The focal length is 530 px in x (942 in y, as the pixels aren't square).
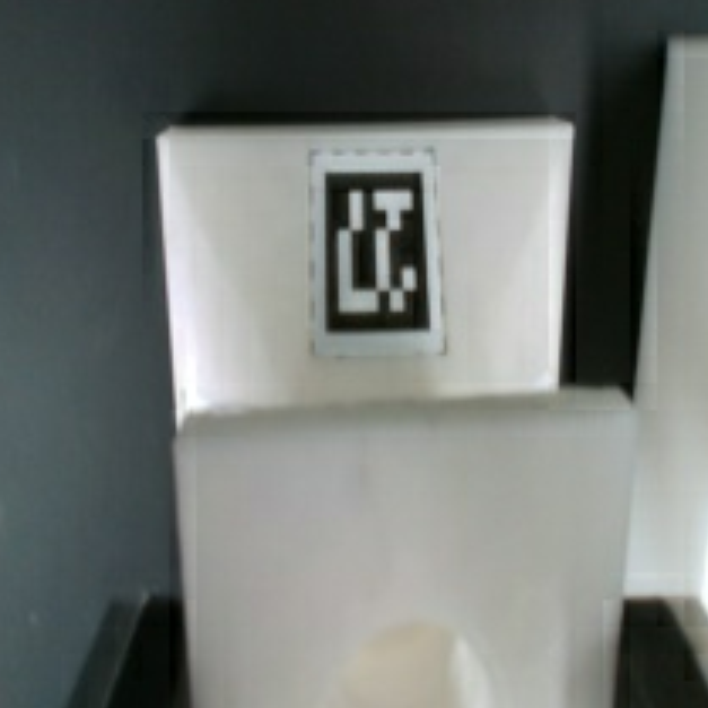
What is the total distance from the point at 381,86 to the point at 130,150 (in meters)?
0.055

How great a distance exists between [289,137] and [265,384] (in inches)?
1.18

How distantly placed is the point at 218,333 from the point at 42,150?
0.143 feet

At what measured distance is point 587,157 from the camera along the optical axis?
124 mm

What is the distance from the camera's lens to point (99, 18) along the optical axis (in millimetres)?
113

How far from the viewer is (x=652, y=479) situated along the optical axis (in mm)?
126

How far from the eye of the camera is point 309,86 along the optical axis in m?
0.118

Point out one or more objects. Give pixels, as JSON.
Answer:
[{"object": "round socket", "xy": [404, 519]}]

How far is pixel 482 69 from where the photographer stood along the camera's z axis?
0.393 feet

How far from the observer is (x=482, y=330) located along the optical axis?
117 millimetres

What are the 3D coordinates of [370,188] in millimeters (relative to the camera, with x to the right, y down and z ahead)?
(4, -20, 112)

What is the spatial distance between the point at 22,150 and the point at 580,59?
12.3 cm

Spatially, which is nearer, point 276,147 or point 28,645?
point 276,147

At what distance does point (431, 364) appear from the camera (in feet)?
0.376

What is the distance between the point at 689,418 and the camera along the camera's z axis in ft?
0.373

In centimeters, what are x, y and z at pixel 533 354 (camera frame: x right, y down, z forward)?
(4.1, 0.0, 12.2)
